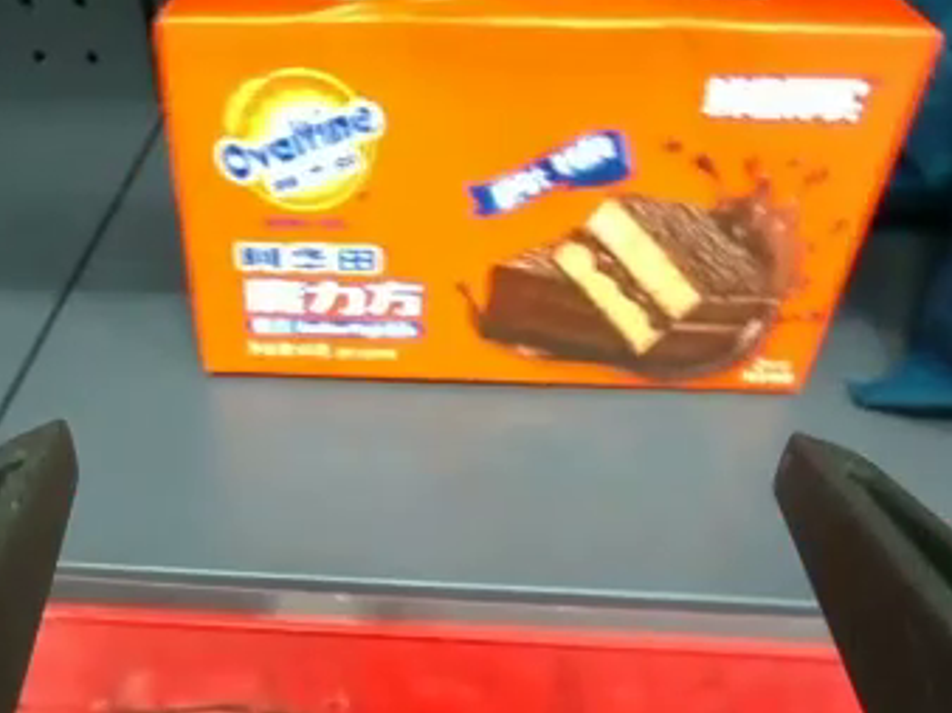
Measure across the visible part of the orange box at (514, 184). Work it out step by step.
Actual size ≈ 17.8 cm
Edge pixels: (176, 184), (882, 184)
Size in pixels = 882 − 176 = 706 px
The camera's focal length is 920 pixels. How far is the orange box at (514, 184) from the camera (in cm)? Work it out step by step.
Distance = focal length × actual size ÷ size in pixels = 920 × 17.8 ÷ 706 = 23.2 cm
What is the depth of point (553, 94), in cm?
21.9
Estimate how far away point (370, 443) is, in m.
0.258
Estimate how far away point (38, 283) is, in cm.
31.6
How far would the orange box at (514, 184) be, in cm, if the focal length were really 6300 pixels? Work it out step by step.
Distance = focal length × actual size ÷ size in pixels = 6300 × 17.8 ÷ 706 = 158.8 cm
